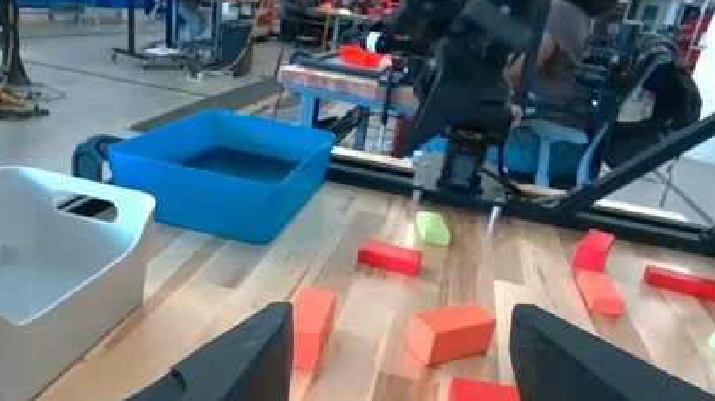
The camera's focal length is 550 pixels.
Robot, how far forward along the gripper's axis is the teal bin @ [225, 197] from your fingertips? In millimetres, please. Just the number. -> 415
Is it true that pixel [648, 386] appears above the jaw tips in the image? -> no
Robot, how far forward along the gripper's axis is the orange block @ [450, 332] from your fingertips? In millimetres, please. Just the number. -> 259
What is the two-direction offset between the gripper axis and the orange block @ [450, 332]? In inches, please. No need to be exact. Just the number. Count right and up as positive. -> (2, -6)
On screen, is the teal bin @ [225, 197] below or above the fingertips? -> above
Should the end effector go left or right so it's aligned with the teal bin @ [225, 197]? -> left
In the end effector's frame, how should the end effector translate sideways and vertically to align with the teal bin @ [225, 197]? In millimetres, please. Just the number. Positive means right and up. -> (-144, -91)
